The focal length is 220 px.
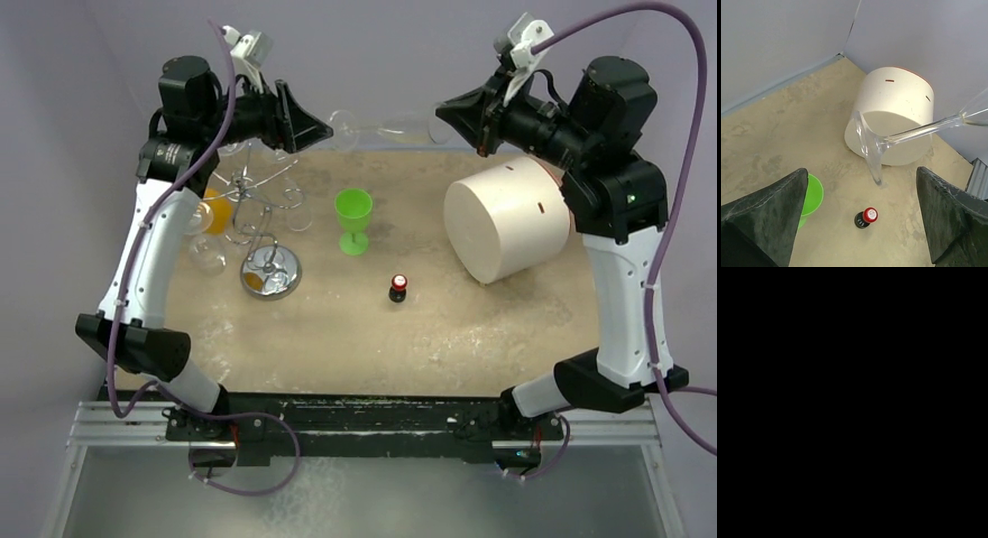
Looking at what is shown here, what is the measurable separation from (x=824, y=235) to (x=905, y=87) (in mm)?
418

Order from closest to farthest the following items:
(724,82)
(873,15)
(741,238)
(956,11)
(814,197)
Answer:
(741,238)
(814,197)
(724,82)
(956,11)
(873,15)

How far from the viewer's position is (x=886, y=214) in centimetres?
61.2

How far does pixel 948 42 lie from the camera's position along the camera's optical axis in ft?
2.24

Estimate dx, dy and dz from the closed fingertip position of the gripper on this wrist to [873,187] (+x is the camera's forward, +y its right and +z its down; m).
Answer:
(0.496, 0.052, 0.134)

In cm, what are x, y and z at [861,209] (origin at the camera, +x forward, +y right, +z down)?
(59.8, 2.2, 20.9)

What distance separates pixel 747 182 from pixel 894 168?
42.2cm

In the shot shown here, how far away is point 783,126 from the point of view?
2.164 feet

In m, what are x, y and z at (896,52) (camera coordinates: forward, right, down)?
(0.815, 0.163, -0.309)

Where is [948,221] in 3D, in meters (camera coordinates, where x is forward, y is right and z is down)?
(0.083, 0.038, 0.035)

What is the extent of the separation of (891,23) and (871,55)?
6.33 inches

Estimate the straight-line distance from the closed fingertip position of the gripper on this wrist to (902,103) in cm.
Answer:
38.9

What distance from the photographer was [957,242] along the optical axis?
0.07 metres

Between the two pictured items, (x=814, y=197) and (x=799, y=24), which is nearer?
(x=814, y=197)

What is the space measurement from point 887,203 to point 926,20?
597mm

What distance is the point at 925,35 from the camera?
71.6 centimetres

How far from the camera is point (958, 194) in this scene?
0.293 ft

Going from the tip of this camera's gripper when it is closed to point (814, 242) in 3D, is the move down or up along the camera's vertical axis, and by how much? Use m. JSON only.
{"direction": "down", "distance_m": 0.233}

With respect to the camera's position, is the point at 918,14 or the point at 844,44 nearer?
the point at 918,14

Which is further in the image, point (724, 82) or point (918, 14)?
point (918, 14)

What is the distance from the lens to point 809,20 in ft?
2.17

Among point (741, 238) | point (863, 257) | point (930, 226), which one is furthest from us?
point (863, 257)

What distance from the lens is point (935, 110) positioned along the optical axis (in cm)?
84.3

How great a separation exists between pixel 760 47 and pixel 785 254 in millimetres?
592

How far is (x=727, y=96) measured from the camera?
1.999 ft

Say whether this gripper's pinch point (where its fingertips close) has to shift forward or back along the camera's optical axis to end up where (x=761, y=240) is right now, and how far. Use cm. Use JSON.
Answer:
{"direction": "back", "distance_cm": 6.1}

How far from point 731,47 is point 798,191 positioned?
0.51 m
